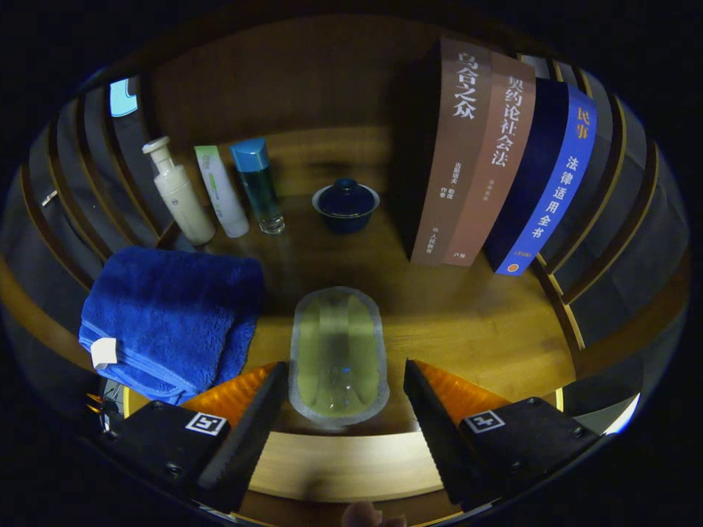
- Report the depth value at the surface at <159, 354>. Give it in mm.
- 121 millimetres
- Report the depth value at the counter near <481, 322>. Give it in mm.
- 201 millimetres
- Report the depth value at the surface at <540, 263>. Give it in mm.
- 230 millimetres
- Report the depth value at the surface at <546, 224>. Give it in mm.
- 171 millimetres
- Report the depth value at the surface at <381, 121>. Give it in mm.
- 257 millimetres
